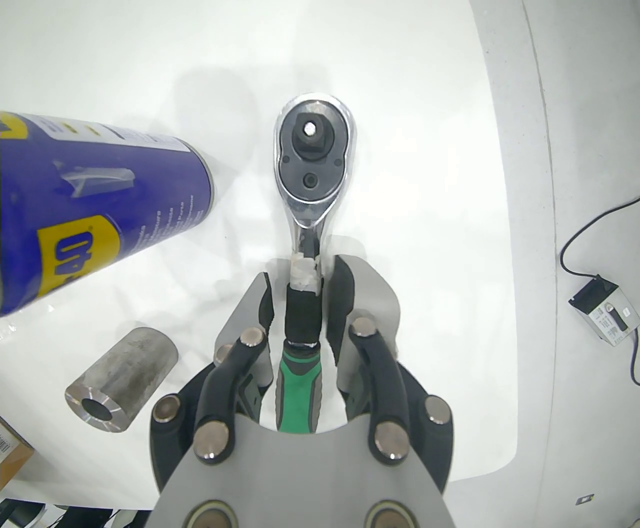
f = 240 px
Quick check: width of the steel socket near (121, 379)?
About 3.6 centimetres
How far is the blue spray can near (95, 211) from me, looking through this camera?
About 5.8 centimetres
How distant is the ratchet wrench near (312, 164) from the blue spray can near (95, 211)?
About 6.6 centimetres
